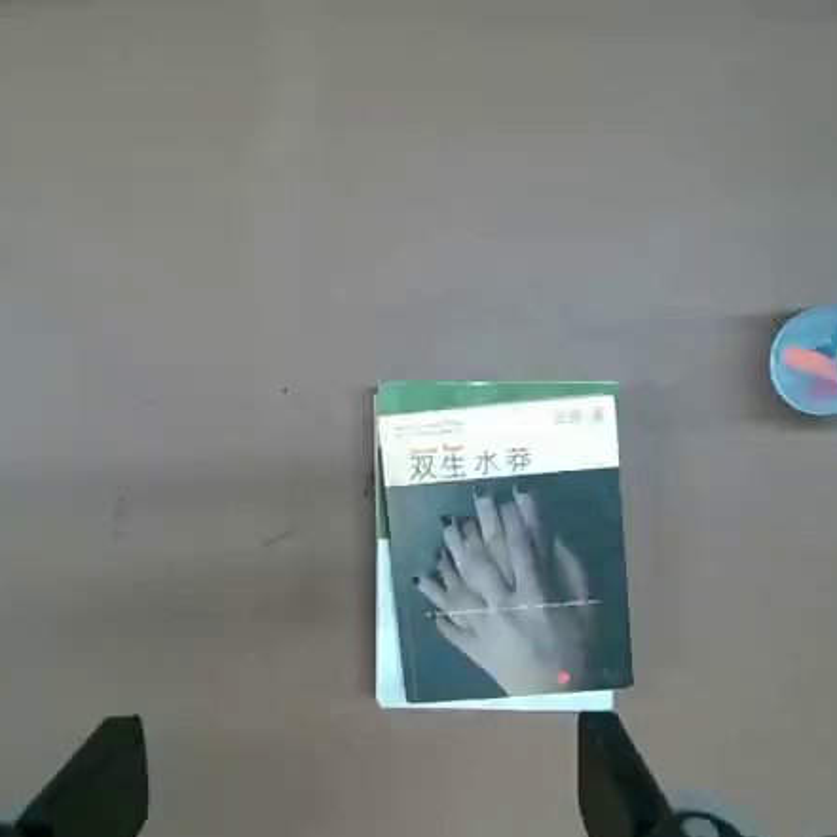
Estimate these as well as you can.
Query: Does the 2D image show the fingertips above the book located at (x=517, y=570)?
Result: No.
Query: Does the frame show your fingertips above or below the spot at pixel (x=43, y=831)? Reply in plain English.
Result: The fingertips appear above the spot at pixel (x=43, y=831) in the frame.
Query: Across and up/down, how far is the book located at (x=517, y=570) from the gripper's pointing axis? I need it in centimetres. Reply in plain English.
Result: It's 8.4 cm to the right and 6.7 cm down.
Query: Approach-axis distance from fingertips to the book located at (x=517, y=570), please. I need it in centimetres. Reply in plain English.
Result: 36.2 cm or so.
